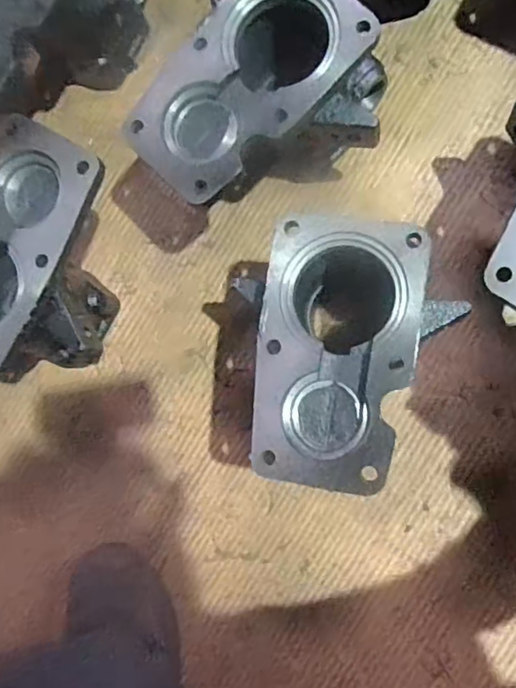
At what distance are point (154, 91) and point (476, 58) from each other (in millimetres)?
298

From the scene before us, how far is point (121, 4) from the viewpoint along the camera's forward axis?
1.800 ft

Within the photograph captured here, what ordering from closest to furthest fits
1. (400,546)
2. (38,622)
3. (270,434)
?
(270,434)
(400,546)
(38,622)

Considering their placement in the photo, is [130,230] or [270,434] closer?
[270,434]

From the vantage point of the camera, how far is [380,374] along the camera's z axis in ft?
1.268

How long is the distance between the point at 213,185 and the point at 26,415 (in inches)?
11.91

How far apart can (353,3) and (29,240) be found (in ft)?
0.963

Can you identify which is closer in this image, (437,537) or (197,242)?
(437,537)

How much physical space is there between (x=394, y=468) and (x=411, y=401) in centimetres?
6.1

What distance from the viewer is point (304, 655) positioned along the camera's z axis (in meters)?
0.499

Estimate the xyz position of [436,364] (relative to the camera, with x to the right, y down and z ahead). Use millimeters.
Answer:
(158, 18, 499)

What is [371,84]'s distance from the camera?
47.7cm

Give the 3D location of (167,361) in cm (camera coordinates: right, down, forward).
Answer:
(-8.5, 1.8, 55.2)

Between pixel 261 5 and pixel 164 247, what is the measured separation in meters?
0.225

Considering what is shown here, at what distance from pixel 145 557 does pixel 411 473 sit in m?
0.257

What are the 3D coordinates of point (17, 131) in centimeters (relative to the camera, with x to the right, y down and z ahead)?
(-18.3, -16.2, 46.1)

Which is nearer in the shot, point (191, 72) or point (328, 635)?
point (191, 72)

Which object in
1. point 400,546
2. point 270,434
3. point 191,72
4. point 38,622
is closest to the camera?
point 270,434

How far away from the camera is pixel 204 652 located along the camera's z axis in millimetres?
511

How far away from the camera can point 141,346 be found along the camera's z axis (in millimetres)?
560

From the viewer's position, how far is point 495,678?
1.495 ft

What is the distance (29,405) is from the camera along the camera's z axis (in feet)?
1.877

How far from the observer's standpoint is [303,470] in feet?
1.289
